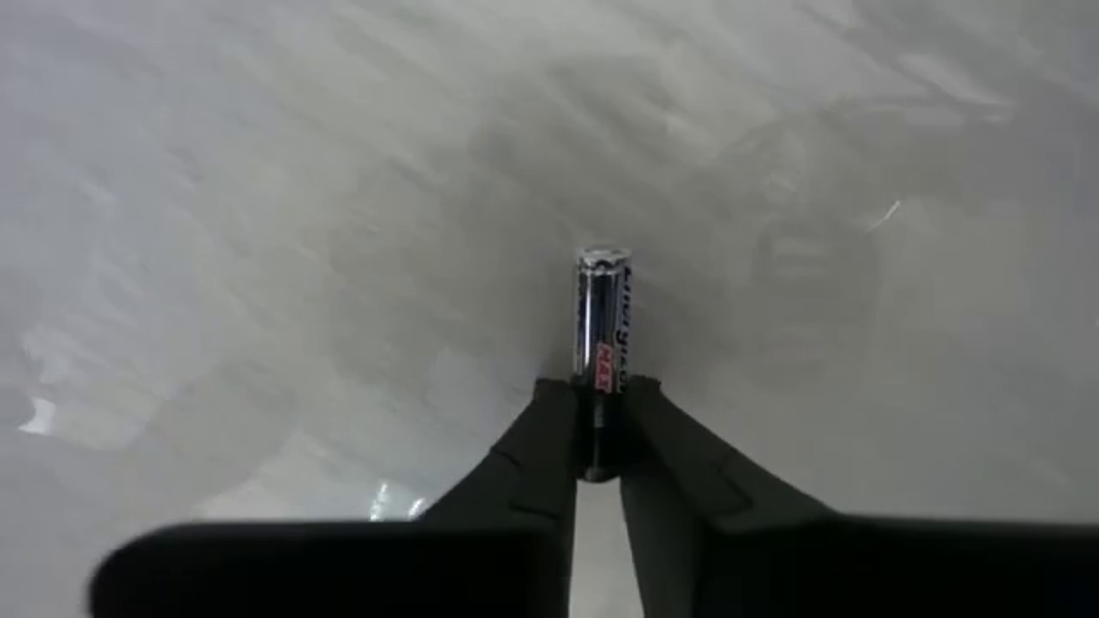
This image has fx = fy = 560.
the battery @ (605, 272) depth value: 9.3 cm.
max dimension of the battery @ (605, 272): 4.1 cm.
